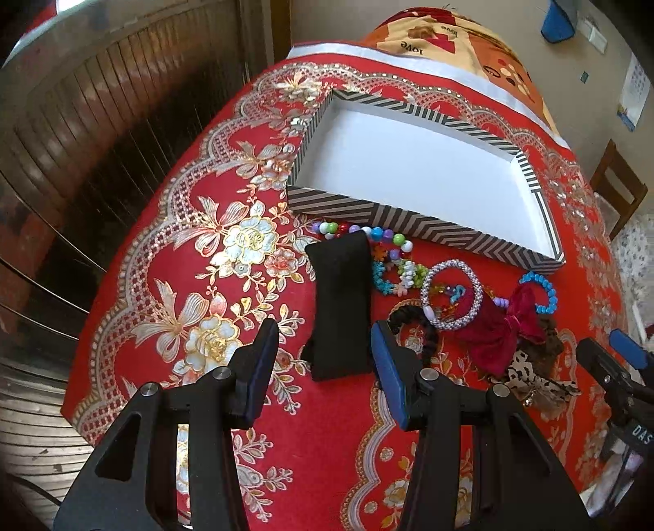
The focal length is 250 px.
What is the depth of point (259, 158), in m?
0.281
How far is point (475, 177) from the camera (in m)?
0.287
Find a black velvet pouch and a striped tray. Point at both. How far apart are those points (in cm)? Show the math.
Black velvet pouch: pixel (337, 349), depth ≈ 16.6 cm
Striped tray: pixel (419, 117), depth ≈ 31.6 cm
Offset in the image plane ≈ 31.7 cm
Depth offset = 31.6 - 16.6 = 15.0 cm
Total distance = √(offset in the image plane² + depth offset²) = √(31.7² + 15.0²) = 35.1 cm
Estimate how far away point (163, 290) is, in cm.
20.3
